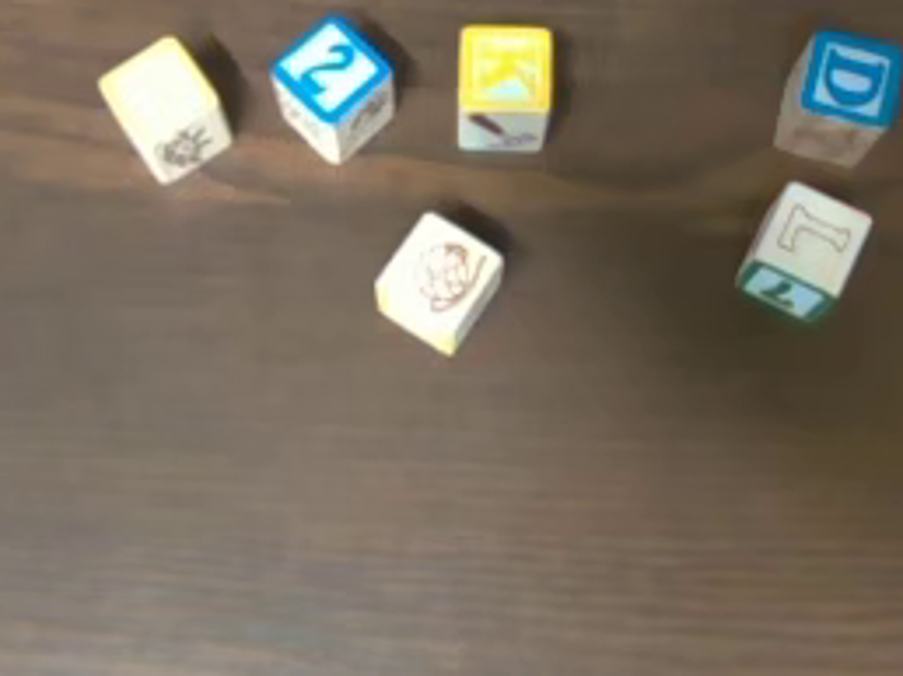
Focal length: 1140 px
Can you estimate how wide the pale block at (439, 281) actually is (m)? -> 0.03 m
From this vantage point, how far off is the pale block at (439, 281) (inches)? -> 14 in
